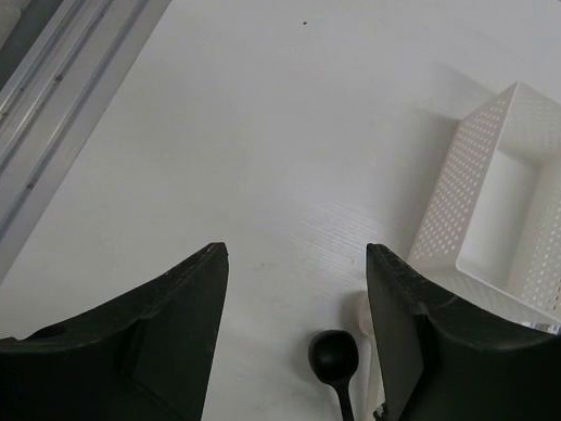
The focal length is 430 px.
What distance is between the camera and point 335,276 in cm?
42.0

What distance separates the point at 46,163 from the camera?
1.337 feet

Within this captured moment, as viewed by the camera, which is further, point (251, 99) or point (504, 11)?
point (504, 11)

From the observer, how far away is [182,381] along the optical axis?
3.97 inches

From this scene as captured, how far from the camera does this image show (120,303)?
9.4cm

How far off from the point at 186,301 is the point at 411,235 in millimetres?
374

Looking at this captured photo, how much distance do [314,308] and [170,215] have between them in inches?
6.40

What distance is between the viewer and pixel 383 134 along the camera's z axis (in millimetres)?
458

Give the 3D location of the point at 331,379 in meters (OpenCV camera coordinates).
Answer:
(0.045, 0.150, 0.374)

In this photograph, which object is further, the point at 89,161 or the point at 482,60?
the point at 482,60

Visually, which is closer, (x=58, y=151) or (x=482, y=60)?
(x=58, y=151)

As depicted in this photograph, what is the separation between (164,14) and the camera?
0.442 meters

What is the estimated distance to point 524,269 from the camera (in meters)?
0.430

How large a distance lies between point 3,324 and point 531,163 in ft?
1.825

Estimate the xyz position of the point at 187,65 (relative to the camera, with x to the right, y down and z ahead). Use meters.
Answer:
(-0.094, -0.147, 0.436)

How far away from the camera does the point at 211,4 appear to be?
1.485 feet

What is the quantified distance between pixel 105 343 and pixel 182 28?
0.436 meters

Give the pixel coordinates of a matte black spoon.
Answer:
[334, 356]
